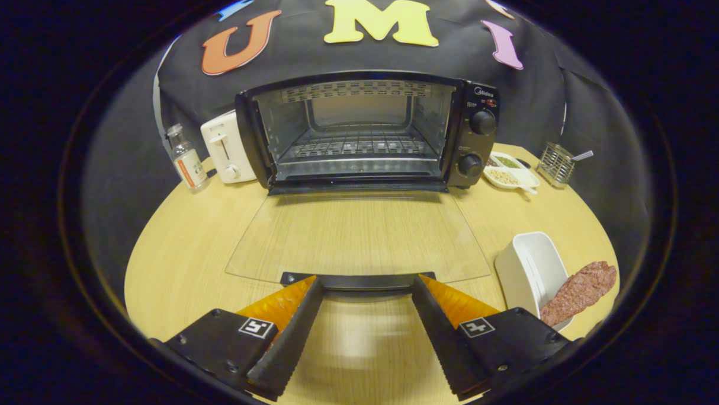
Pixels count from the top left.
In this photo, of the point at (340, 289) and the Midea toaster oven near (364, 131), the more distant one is the Midea toaster oven near (364, 131).
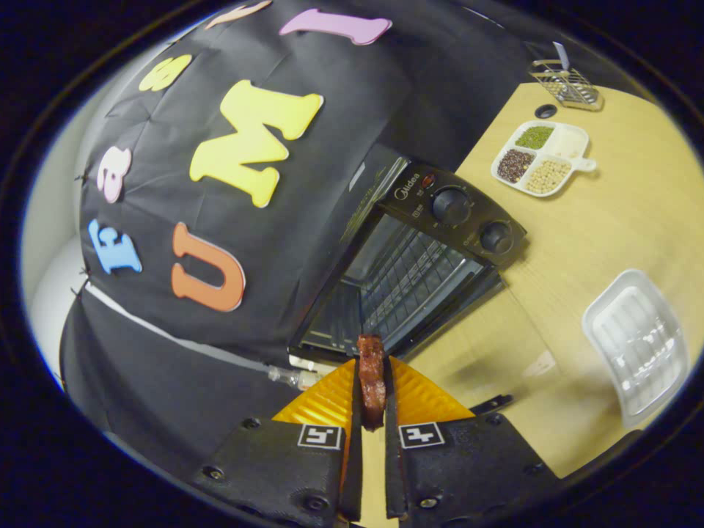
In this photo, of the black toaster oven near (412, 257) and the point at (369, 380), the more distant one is the black toaster oven near (412, 257).
